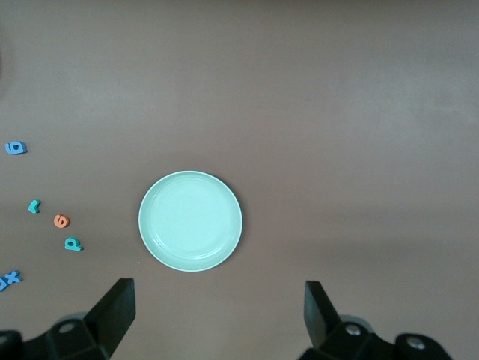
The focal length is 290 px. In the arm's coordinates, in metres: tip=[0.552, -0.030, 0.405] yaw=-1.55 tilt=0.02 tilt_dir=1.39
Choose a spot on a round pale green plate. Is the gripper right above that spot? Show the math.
Round pale green plate: pixel (190, 220)
Going straight down, the gripper lands at: (238, 188)
Offset right in the picture ≈ -0.096 m
Offset up in the picture ≈ -0.063 m
Picture right, in the arm's axes = (cos(yaw), sin(yaw)) = (cos(-1.55), sin(-1.55)) = (0.021, -1.000)
Picture up, in the arm's axes = (-sin(yaw), cos(yaw)) = (1.000, 0.021)
Move = offset right × picture right + offset up × picture up = -0.096 × (0.021, -1.000) + (-0.063) × (1.000, 0.021) = (-0.065, 0.095) m
Target = tip + move = (0.552, -0.030) + (-0.065, 0.095) = (0.487, 0.065) m
Length of the move = √((-0.065)² + 0.095²) = 0.115 m
Lined up (within 0.02 m)? 0.115 ≥ 0.02, so no
